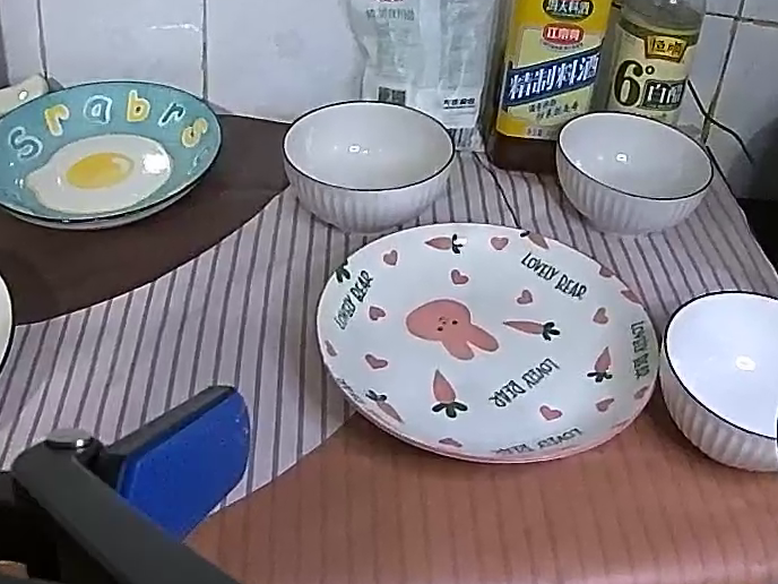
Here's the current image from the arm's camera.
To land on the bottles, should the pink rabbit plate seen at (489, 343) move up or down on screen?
Up
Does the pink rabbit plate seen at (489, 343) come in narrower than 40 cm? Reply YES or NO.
YES
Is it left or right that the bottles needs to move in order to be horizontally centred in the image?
Left
